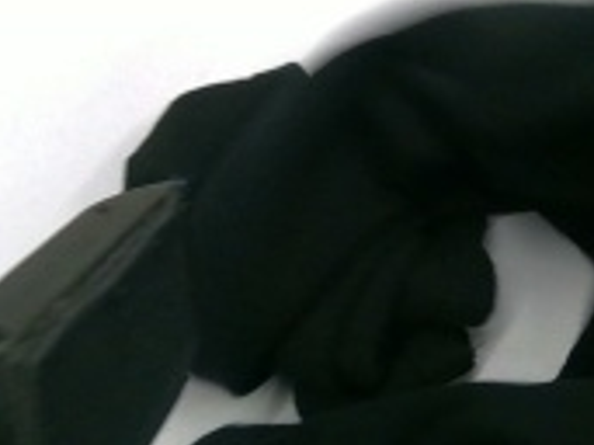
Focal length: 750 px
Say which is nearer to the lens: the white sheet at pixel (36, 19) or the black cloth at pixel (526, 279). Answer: black cloth
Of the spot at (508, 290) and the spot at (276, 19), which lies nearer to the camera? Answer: spot at (508, 290)
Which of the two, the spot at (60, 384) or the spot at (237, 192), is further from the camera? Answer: spot at (237, 192)
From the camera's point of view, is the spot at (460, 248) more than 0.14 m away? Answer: Yes
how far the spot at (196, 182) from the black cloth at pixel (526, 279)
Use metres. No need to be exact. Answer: 0.11
